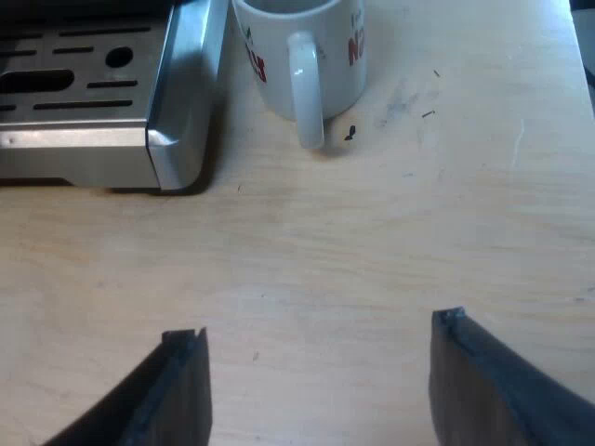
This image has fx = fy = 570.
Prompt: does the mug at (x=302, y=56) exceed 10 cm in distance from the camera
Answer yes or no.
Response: yes

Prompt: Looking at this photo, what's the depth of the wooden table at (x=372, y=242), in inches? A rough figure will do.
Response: 14 in

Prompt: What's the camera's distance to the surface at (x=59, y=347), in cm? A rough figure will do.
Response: 35 cm

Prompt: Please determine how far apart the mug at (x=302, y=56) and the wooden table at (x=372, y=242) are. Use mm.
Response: 122 mm

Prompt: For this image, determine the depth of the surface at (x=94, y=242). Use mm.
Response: 384 mm

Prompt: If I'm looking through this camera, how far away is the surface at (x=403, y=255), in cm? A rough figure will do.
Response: 36 cm

